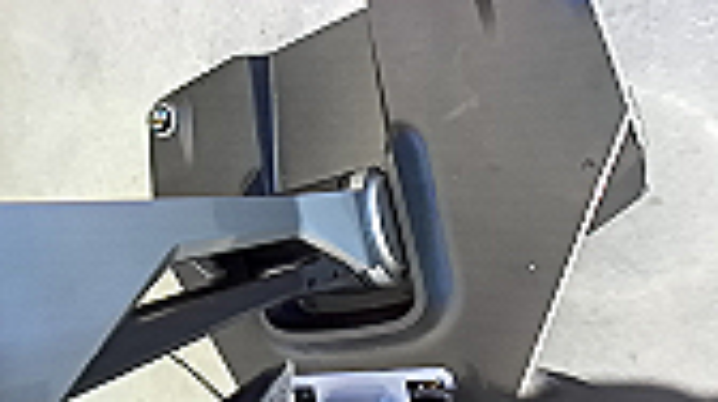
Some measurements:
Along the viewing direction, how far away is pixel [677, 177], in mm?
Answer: roughly 568 millimeters
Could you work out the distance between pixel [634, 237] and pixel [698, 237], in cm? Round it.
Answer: roughly 8 centimeters
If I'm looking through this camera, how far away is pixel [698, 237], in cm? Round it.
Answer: roughly 56 centimeters
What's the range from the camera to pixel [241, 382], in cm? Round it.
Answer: roughly 52 centimeters
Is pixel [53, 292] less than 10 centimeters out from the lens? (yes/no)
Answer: no
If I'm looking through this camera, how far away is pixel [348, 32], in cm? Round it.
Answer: roughly 55 centimeters
